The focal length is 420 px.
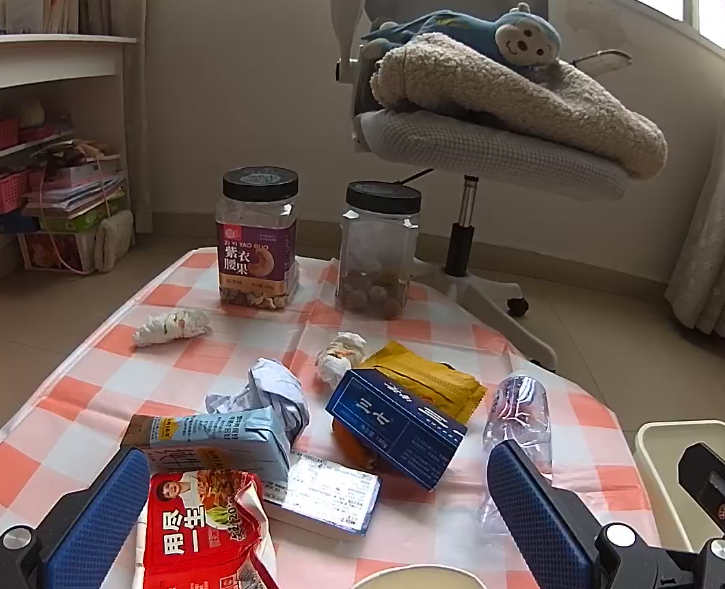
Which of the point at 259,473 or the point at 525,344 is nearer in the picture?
the point at 259,473

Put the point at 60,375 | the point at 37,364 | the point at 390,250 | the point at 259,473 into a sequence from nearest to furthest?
the point at 259,473, the point at 60,375, the point at 390,250, the point at 37,364

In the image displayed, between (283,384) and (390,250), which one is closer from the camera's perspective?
(283,384)

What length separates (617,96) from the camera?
1130 mm

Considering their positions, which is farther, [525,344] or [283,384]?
[525,344]

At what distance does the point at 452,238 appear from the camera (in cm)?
91.6

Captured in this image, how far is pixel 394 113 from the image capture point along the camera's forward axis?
23.52 inches

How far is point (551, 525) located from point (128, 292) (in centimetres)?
122.6

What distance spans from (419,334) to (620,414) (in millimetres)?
645

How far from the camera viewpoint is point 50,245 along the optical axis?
1092mm

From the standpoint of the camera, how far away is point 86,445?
0.29 metres

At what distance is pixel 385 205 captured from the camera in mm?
484

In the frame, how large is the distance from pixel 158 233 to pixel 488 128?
1.27 meters

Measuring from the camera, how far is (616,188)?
1.997 ft

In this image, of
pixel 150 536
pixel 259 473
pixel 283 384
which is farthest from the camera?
pixel 283 384

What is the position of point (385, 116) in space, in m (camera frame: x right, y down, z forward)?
(0.038, -0.268, 0.596)

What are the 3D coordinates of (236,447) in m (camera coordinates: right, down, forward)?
(-0.081, 0.099, 0.252)

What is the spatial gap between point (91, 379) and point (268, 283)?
9.58 inches

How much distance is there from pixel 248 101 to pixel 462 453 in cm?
124.1

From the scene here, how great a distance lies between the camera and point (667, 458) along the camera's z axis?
405 millimetres

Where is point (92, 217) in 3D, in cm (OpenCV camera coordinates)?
(-81.2, -25.4, 108.2)

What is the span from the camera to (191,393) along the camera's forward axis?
37.7cm

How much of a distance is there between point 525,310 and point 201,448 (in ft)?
3.51
